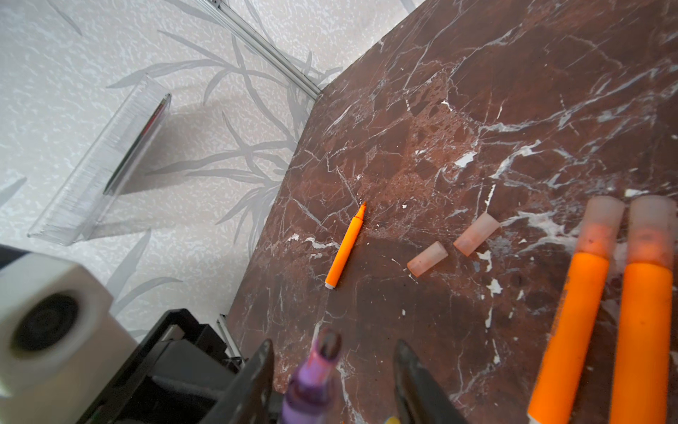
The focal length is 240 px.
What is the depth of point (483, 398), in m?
0.161
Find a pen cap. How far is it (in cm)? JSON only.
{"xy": [596, 242], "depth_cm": 14.0}
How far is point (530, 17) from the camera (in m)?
0.254
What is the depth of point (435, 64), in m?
0.354
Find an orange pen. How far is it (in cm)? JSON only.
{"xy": [356, 223], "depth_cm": 33.0}
